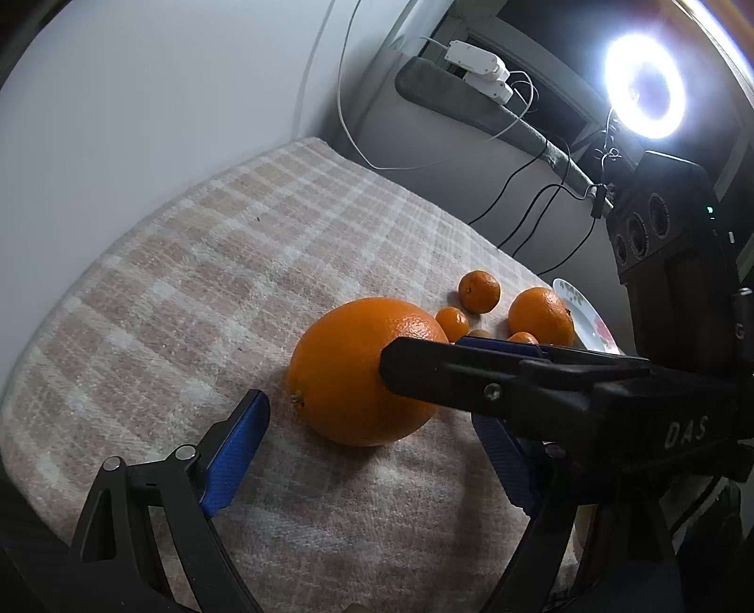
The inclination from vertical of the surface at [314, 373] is 32°.
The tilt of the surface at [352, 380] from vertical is 46°.
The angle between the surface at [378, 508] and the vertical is 90°.
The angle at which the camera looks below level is 41°.
